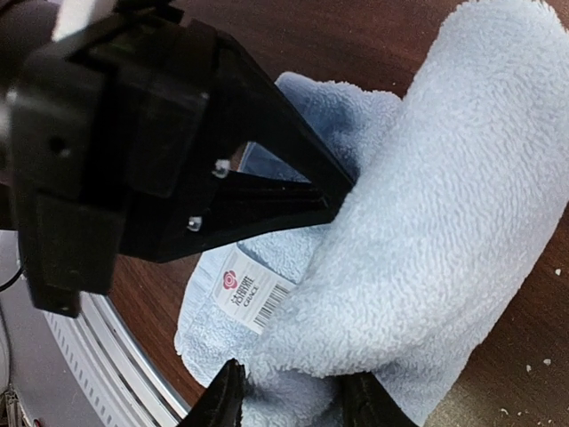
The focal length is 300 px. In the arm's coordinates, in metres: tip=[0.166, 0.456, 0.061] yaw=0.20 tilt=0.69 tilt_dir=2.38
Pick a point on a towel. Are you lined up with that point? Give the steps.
Towel: at (447, 220)
Where the gripper would land if lowered straight down: (293, 373)
Gap right in the picture ≈ 0.047 m
Gap up in the picture ≈ 0.047 m
Picture right, in the arm's axes = (cos(yaw), sin(yaw)) = (cos(0.20), sin(0.20)) = (0.980, 0.199)
Picture up, in the arm's axes = (-sin(yaw), cos(yaw)) = (-0.199, 0.980)
Move = gap right · picture right + gap up · picture up = 0.047 · (0.980, 0.199) + 0.047 · (-0.199, 0.980) = (0.037, 0.055) m
Target = tip + move = (0.166, 0.456) + (0.037, 0.055) = (0.203, 0.511) m
Distance to move = √(0.037² + 0.055²) = 0.066 m
Lined up (within 0.02 m)? 0.066 ≥ 0.02, so no
